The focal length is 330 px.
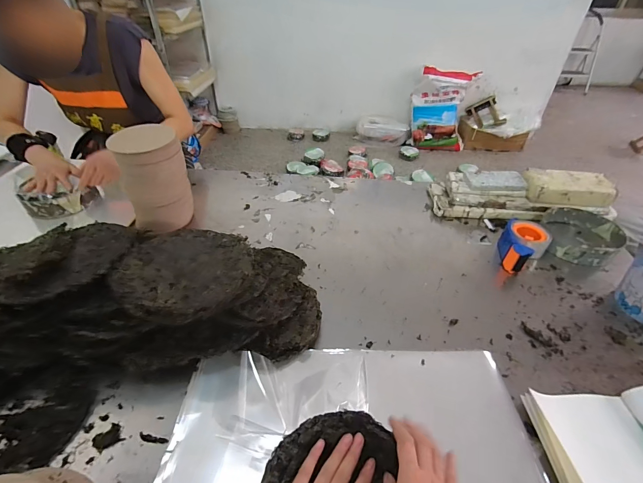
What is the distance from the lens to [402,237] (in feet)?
2.766

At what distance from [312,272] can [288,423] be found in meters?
0.345

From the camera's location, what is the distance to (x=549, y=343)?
2.002 ft

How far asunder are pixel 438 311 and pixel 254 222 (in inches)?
19.96

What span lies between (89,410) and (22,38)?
96.5 centimetres

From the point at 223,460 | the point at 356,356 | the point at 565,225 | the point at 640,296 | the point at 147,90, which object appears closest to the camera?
the point at 223,460

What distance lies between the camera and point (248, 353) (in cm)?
46.9

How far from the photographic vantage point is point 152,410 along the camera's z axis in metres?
0.508

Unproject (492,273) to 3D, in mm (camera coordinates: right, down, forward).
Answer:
(398, 74, 756)

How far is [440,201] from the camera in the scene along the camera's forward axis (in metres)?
0.926

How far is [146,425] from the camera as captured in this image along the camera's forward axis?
49.0 cm

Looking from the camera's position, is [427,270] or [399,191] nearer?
[427,270]

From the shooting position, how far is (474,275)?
0.744 metres

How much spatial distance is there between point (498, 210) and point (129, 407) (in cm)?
94.7

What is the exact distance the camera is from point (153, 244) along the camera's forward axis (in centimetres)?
56.9

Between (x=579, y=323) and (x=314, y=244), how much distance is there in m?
0.577

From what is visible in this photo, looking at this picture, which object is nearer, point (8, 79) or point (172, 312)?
point (172, 312)

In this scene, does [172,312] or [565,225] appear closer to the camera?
[172,312]

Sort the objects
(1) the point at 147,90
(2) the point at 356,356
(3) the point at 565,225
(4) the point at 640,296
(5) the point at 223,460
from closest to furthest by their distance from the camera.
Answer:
(5) the point at 223,460
(2) the point at 356,356
(4) the point at 640,296
(3) the point at 565,225
(1) the point at 147,90

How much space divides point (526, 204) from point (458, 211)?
0.587 ft

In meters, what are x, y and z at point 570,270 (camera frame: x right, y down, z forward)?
(0.605, 0.070, 0.791)

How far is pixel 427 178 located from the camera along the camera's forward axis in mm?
2320

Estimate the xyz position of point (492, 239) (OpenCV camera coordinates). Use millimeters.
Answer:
(447, -5, 852)
